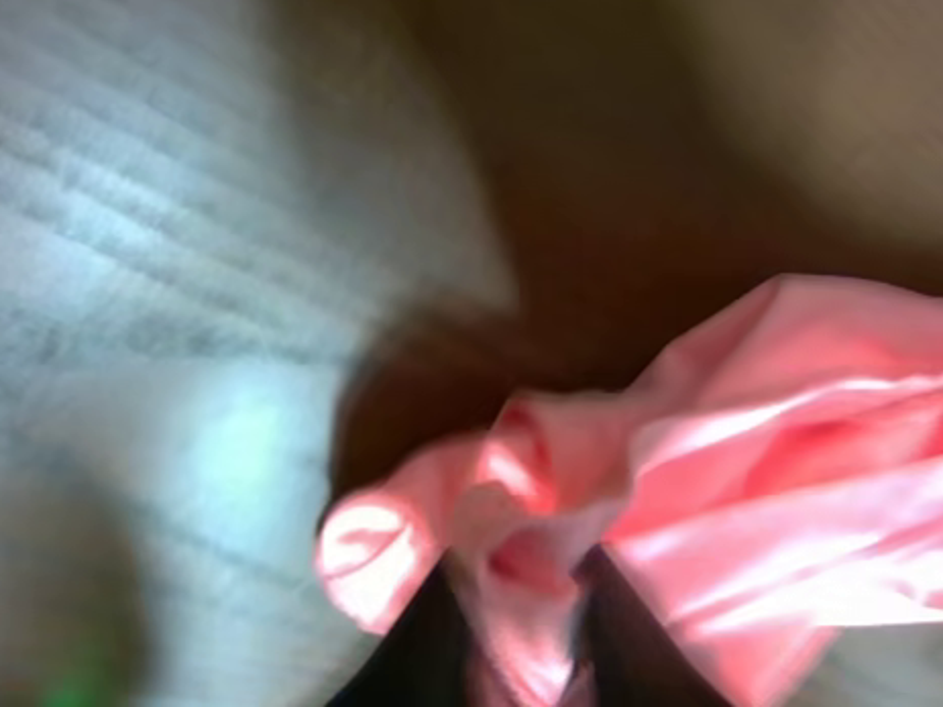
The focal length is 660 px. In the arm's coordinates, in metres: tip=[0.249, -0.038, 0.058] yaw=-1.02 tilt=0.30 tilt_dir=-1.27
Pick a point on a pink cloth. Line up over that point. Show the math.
Pink cloth: at (878, 455)
Spot straight below the gripper: (429, 330)
Error right in the picture ≈ 0.130 m
Error up in the picture ≈ -0.053 m
Picture right, in the arm's axes = (cos(yaw), sin(yaw)) = (cos(-1.02), sin(-1.02)) = (0.523, -0.852)
Picture up, in the arm's axes = (-sin(yaw), cos(yaw)) = (0.852, 0.523)
Move = error right × picture right + error up × picture up = 0.130 × (0.523, -0.852) + (-0.053) × (0.852, 0.523) = (0.023, -0.138) m
New position = tip + move = (0.249, -0.038) + (0.023, -0.138) = (0.272, -0.176) m
Distance to move = √(0.023² + (-0.138)²) = 0.140 m
Already lined up (within 0.02 m)? 0.140 ≥ 0.02, so no
